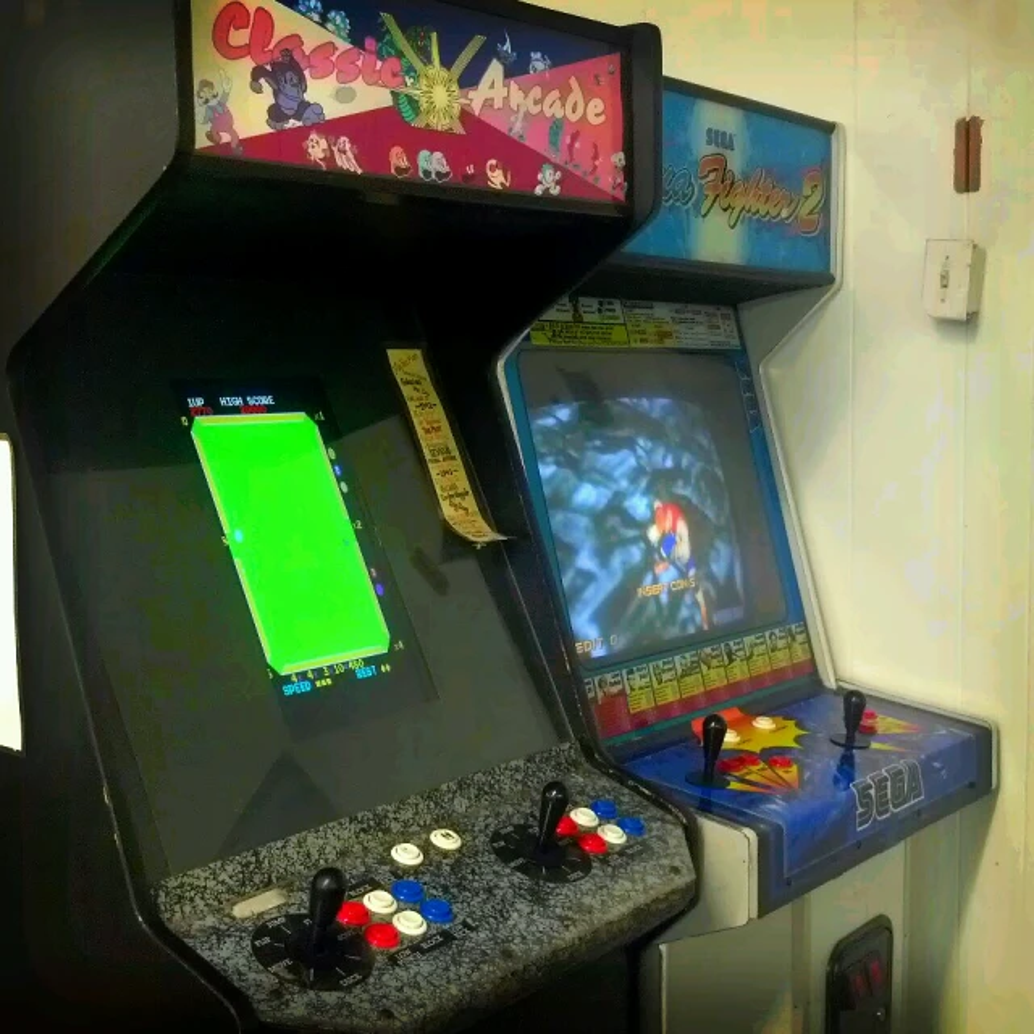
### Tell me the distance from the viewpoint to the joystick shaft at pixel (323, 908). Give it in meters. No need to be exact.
1.7

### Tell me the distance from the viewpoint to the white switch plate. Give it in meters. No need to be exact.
2.4

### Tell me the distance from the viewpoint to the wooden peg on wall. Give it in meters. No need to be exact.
2.4

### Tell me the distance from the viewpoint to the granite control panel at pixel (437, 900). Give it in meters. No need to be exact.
1.8

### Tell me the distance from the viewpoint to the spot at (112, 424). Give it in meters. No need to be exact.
1.9

